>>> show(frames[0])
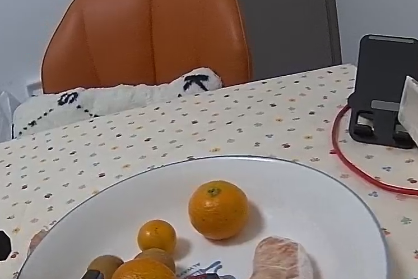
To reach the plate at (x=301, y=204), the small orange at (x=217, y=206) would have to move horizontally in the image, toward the right.
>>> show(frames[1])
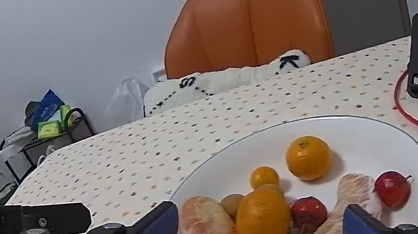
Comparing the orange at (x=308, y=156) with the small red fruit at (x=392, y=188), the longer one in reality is the orange.
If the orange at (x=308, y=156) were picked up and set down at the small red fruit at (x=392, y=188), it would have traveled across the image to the right.
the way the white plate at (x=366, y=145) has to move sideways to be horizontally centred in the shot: left.
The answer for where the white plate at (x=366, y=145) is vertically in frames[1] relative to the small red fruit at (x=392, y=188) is up.
